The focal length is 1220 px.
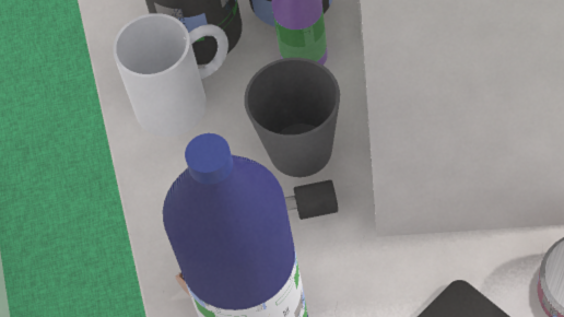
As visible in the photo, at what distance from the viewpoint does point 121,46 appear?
1.125m

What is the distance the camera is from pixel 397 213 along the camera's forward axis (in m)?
1.064

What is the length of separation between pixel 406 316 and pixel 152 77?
30.6cm

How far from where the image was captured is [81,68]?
2.313 meters

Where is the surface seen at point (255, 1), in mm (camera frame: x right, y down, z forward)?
(-26, -156, 1208)

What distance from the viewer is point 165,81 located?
43.21 inches

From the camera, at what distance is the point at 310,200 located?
1095 millimetres

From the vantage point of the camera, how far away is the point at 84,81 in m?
2.296

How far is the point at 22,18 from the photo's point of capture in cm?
238.9

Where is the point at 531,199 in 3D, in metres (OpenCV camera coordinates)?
(0.211, 0.035, 1.049)

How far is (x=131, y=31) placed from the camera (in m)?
1.128

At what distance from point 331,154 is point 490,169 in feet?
0.626

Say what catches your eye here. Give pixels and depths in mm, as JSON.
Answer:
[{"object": "charger", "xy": [314, 199], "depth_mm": 1095}, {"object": "cup", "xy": [294, 110], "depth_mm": 1150}, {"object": "mug", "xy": [174, 87], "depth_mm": 1111}, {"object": "bottle", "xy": [238, 260], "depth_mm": 842}]
